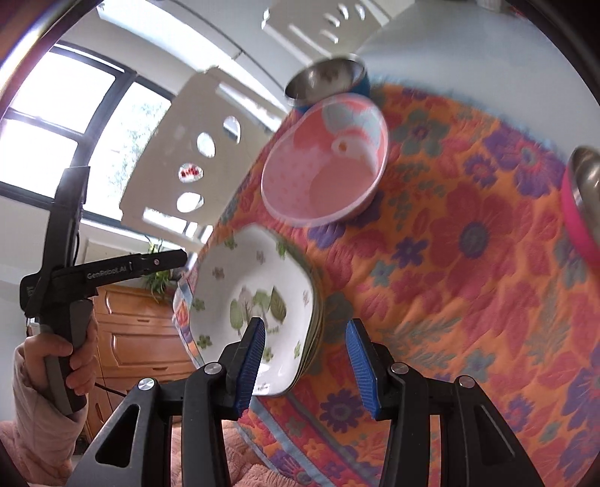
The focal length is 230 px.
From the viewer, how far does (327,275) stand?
0.27 meters

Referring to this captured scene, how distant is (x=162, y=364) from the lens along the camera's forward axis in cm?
119.6

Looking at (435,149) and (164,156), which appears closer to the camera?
(435,149)

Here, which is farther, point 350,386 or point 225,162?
point 225,162

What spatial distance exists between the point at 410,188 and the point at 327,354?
212 millimetres

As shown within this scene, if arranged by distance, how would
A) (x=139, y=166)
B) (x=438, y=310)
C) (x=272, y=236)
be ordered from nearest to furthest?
(x=438, y=310) → (x=272, y=236) → (x=139, y=166)

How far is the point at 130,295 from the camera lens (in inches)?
56.91

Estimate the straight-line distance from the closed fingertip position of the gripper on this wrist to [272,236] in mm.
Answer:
143

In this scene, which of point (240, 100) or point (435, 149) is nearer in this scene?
point (435, 149)

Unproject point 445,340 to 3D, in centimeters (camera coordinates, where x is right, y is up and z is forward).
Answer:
(14.0, -7.5, 18.5)

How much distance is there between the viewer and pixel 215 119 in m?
0.39

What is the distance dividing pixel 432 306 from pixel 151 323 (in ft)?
5.83

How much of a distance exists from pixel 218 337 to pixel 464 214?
13.10 inches

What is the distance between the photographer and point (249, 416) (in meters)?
0.28

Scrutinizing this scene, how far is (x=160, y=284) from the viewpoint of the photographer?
5.397 ft

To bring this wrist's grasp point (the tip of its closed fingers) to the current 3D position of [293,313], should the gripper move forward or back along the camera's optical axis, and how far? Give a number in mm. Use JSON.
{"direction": "forward", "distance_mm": 119}

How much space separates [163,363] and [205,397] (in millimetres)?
1559

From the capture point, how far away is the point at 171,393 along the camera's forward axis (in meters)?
0.07

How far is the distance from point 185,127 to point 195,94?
80 millimetres

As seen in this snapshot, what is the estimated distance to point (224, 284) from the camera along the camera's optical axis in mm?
297

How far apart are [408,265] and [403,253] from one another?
0.047ft

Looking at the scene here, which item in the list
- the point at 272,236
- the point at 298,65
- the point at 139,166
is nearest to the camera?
the point at 272,236

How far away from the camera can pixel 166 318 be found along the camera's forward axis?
5.163 ft

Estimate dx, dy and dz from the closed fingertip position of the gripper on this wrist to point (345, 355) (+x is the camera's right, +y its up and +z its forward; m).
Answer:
(0.046, -0.064, 0.107)

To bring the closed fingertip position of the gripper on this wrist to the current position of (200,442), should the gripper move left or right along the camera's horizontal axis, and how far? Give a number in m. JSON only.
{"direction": "left", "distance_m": 0.028}

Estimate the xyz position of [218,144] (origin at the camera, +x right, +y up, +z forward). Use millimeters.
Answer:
(-173, 247, 410)

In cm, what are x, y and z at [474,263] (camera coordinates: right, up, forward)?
(17.2, 0.0, 18.3)
